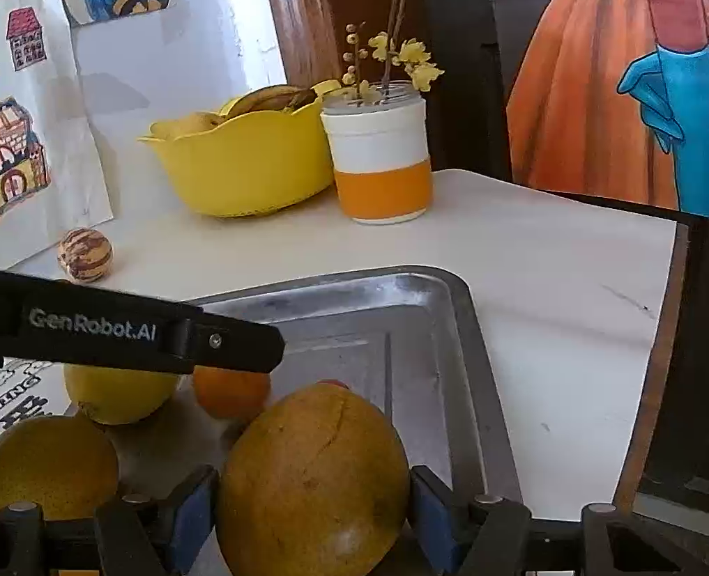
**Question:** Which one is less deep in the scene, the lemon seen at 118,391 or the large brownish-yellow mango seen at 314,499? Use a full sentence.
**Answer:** Comparing how far the lemon seen at 118,391 and the large brownish-yellow mango seen at 314,499 are from the camera, the nearer is the large brownish-yellow mango.

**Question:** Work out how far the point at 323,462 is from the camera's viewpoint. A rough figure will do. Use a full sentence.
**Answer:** From where the picture was taken, the point at 323,462 is about 11 centimeters away.

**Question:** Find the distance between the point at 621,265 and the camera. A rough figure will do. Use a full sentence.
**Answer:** The point at 621,265 is at a depth of 31 centimeters.

